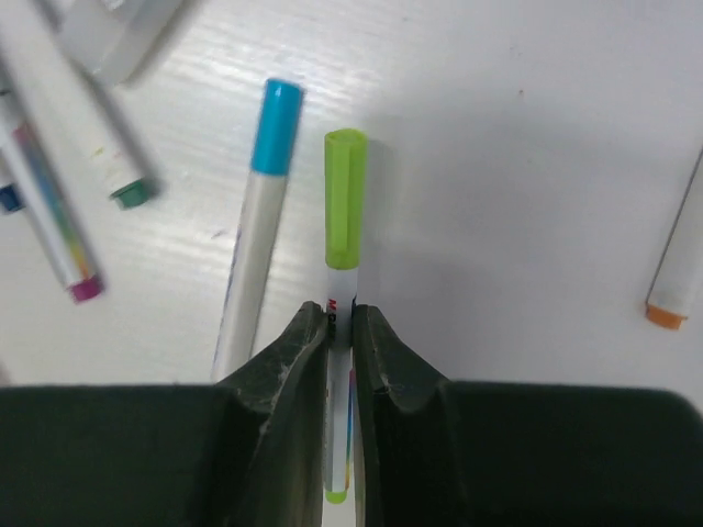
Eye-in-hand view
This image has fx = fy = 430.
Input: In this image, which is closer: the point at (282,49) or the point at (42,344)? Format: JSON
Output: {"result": "point at (282,49)"}
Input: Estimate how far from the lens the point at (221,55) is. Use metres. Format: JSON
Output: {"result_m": 0.143}
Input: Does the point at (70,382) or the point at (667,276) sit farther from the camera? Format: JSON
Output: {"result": "point at (70,382)"}
